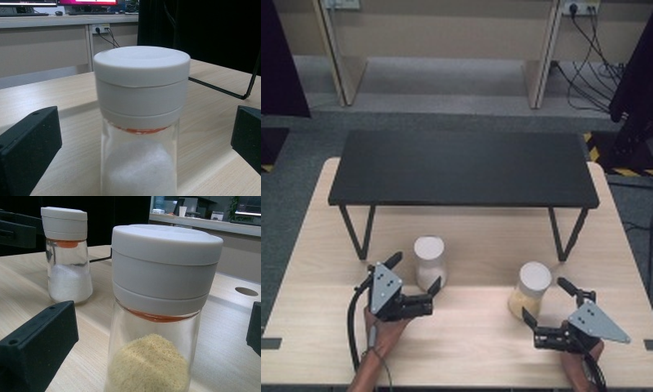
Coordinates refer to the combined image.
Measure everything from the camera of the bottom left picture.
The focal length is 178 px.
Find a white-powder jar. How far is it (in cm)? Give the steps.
Location: (66, 257)
Endpoints: (47, 256), (87, 252)
Size in pixels = sqrt((87 - 47)**2 + (256 - 252)**2) = 40 px
Real size ~ 5.7 cm
Distance = focal length * real size / size in pixels = 178 * 5.7 / 40 = 25.4 cm
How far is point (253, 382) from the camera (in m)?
0.18
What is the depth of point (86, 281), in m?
0.28
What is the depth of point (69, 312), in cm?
8.4
